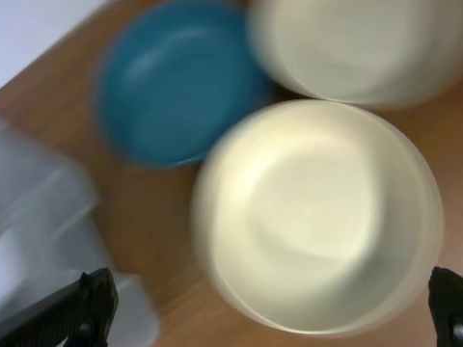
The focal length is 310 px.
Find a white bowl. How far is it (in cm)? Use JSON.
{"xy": [318, 203], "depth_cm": 31.8}
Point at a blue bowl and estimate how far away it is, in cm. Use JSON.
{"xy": [183, 82], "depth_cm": 38.7}
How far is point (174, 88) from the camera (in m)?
0.388
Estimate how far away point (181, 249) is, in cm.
33.8
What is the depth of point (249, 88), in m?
0.366
